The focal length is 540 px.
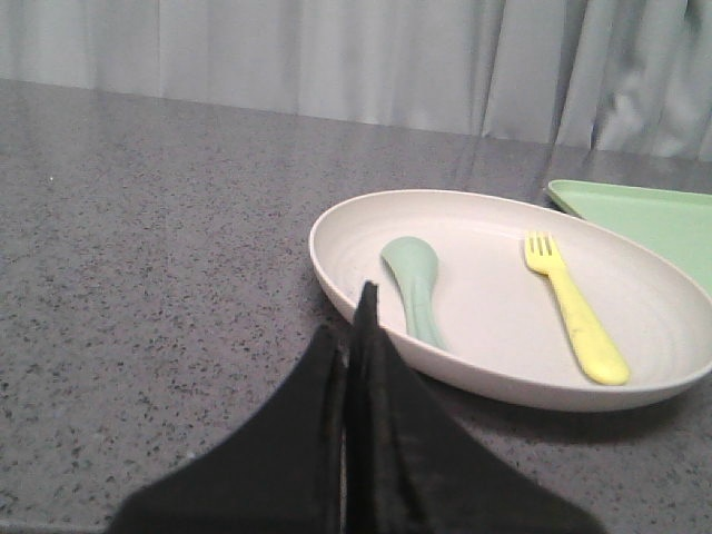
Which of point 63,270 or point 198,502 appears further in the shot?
point 63,270

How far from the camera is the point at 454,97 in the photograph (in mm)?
762

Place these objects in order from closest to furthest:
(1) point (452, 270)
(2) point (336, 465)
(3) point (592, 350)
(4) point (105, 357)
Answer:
(2) point (336, 465), (4) point (105, 357), (3) point (592, 350), (1) point (452, 270)

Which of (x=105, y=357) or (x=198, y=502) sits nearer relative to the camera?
(x=198, y=502)

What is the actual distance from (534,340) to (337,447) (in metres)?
0.236

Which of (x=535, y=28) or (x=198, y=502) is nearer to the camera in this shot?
(x=198, y=502)

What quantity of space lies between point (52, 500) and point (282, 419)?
0.467 ft

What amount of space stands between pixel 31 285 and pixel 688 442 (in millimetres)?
322

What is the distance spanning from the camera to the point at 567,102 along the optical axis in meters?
0.769

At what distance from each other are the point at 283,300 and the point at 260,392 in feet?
0.254

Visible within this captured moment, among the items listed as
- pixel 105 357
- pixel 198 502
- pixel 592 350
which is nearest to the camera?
pixel 198 502

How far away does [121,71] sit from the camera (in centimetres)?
72.4

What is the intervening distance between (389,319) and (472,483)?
0.764 feet

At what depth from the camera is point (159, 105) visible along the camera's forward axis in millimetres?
706

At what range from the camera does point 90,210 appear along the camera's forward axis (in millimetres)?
379

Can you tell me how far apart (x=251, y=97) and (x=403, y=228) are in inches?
17.32

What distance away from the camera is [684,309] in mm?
316

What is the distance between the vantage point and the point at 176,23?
703 mm

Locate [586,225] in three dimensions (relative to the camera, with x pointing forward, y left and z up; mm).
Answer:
(395, -166, 12)

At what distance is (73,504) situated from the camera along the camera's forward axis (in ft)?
0.569

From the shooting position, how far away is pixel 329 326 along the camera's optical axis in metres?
0.287

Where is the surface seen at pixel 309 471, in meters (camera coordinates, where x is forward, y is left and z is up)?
(0.062, 0.005, -0.026)

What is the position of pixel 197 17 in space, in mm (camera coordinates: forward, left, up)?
(702, 204, 287)
